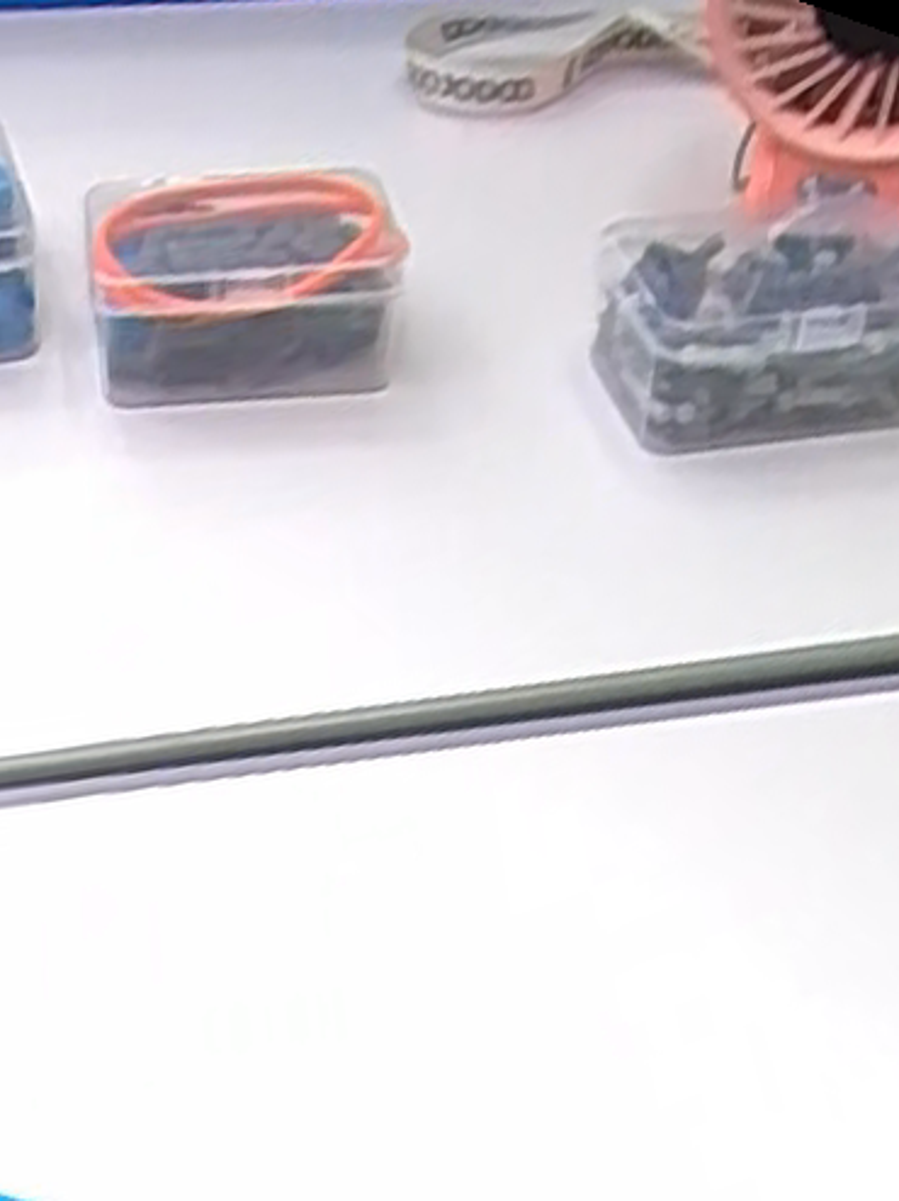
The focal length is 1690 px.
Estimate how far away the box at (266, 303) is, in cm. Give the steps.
Edges: (89, 281), (401, 281)
Physical span ≈ 7.6 cm
Span in the image = 401 − 89 = 312 px
Depth = focal length × physical span / span in the image = 1690 × 7.6 / 312 = 41.2 cm
